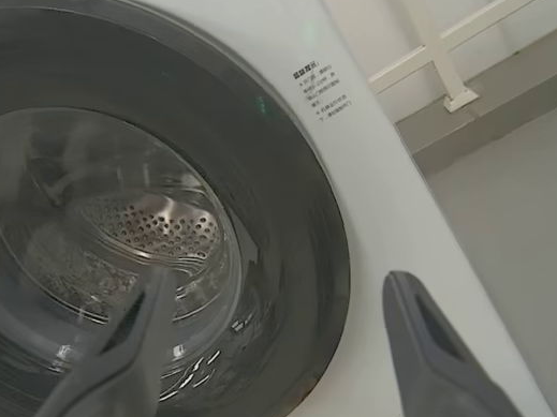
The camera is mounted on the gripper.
Query: What is the depth value of the spot at <166, 122>? (Unit: centimeters)
Result: Maybe 39.6 centimetres.
Query: What is the depth value of the spot at <348, 214>? (Unit: centimeters)
Result: Maybe 45.9 centimetres.
Query: What is the depth value of the spot at <198, 41>? (Unit: centimeters)
Result: Maybe 36.2 centimetres.
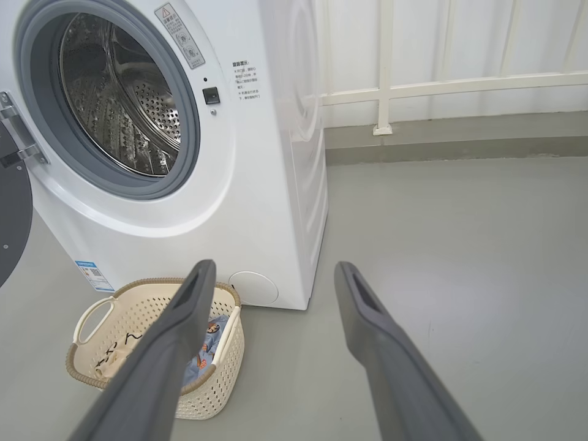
Query: What is the depth value of the darker grey kerb at <486, 138>? (Unit: centimeters)
Result: Maybe 105.4 centimetres.
Query: What is the depth value of the white wall at <416, 39>? (Unit: centimeters)
Result: Maybe 103.6 centimetres.
Query: What is the depth value of the spot at <400, 59>? (Unit: centimeters)
Result: Maybe 107.9 centimetres.
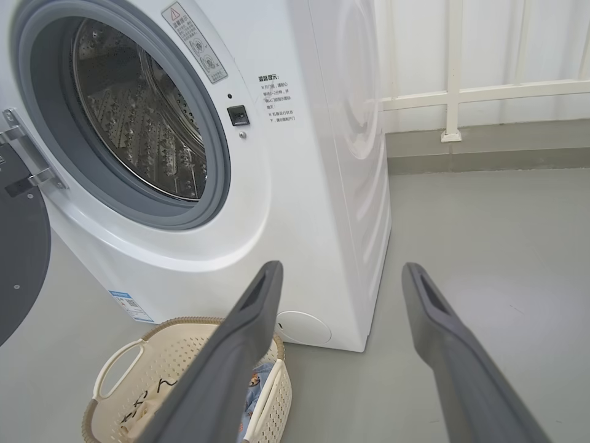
Query: What is the depth value of the white railing at <554, 83>? (Unit: centimeters)
Result: Maybe 81.2 centimetres.
Query: What is the depth value of the spot at <519, 105>? (Unit: centimeters)
Result: Maybe 96.0 centimetres.
Query: What is the depth value of the spot at <232, 250>? (Unit: centimeters)
Result: Maybe 49.5 centimetres.
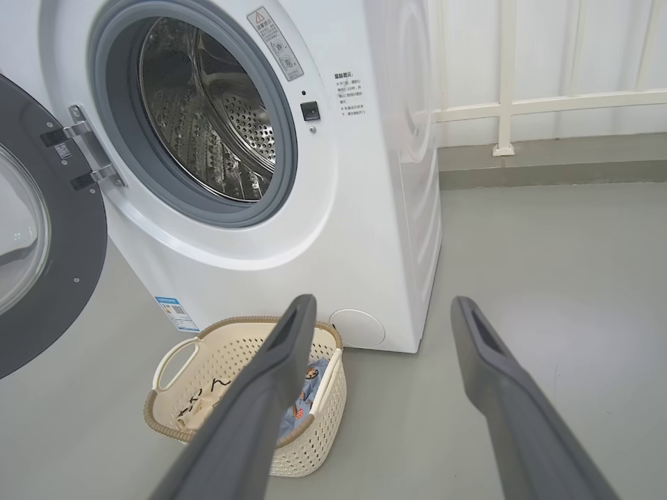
Query: What is the depth value of the spot at <570, 129>? (Unit: centimeters)
Result: Maybe 107.9 centimetres.
Query: What is the depth value of the white railing at <624, 98>? (Unit: centimeters)
Result: Maybe 89.2 centimetres.
Query: What is the depth value of the spot at <67, 350>? (Unit: centimeters)
Result: Maybe 91.3 centimetres.
